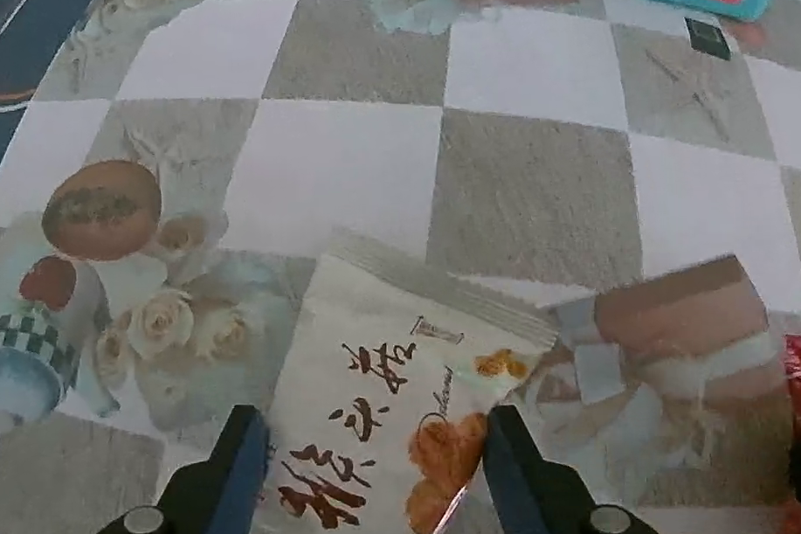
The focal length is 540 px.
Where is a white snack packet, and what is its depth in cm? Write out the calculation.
Position in the image: (398, 361)
Endpoints: (276, 386), (475, 468)
Span in pixels = √((475 - 276)² + (468 - 386)²) = 215 px
True span ≈ 5.0 cm
Depth = focal length × true span / span in pixels = 540 × 5.0 / 215 = 12.6 cm
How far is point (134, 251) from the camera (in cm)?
16.6
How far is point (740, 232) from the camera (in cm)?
14.9
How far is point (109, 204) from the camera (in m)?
0.174
